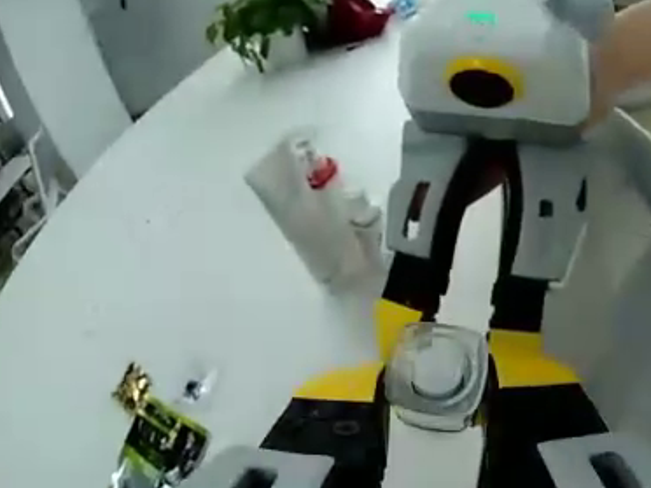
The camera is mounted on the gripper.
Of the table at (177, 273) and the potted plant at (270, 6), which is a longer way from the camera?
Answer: the potted plant
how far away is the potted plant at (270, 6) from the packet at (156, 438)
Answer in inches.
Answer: 37.5 inches
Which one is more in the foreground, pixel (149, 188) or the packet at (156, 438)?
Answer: the packet at (156, 438)
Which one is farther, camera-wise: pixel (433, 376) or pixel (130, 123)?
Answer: pixel (130, 123)
